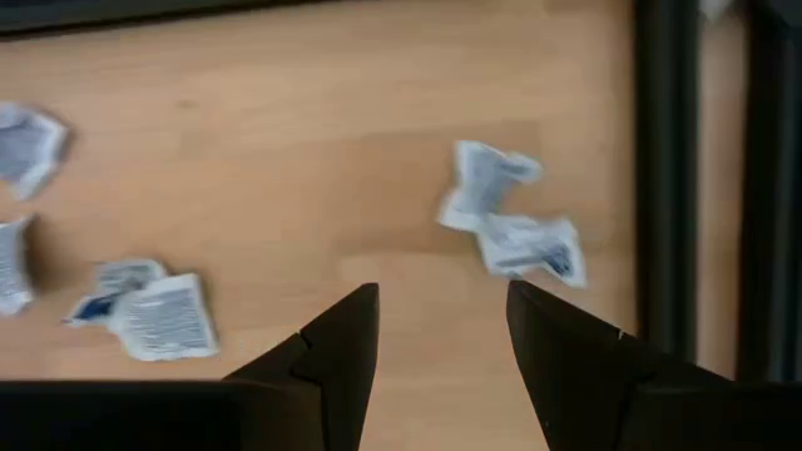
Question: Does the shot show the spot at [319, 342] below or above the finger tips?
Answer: below

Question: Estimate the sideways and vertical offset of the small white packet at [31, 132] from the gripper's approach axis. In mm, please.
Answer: 196 mm left, then 29 mm up

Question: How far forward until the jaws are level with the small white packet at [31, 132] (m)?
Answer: 0.110 m

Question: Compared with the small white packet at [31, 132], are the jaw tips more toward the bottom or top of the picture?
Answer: bottom

